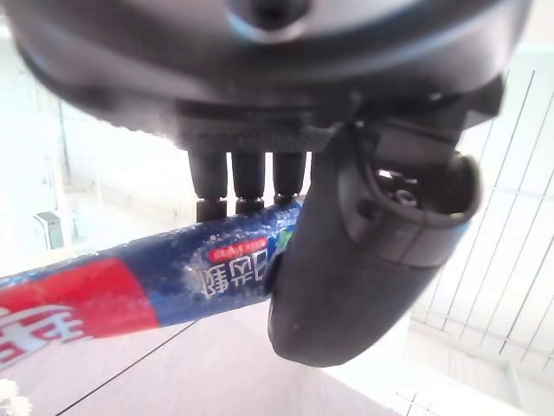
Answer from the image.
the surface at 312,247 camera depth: 7 centimetres
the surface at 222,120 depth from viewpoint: 6 centimetres
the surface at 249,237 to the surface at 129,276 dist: 4 centimetres
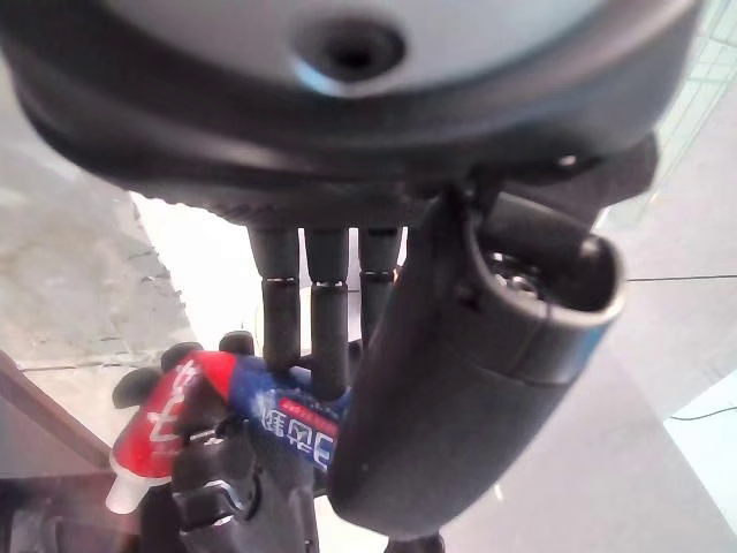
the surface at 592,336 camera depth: 5 centimetres
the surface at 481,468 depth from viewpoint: 7 centimetres
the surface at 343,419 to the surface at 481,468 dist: 3 centimetres
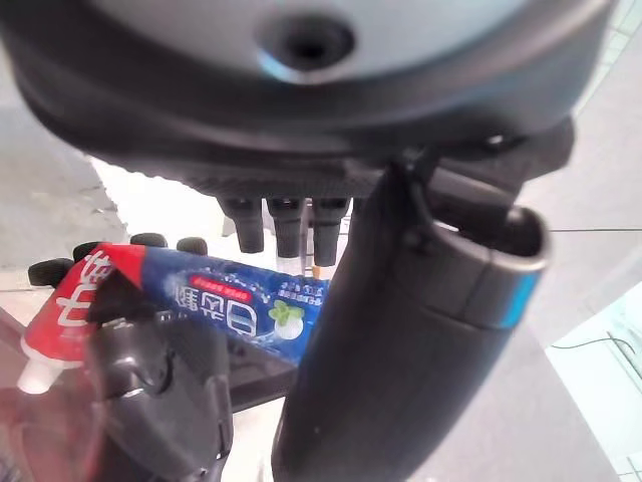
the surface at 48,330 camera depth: 16 centimetres
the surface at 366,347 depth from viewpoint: 6 centimetres
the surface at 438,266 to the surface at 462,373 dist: 2 centimetres
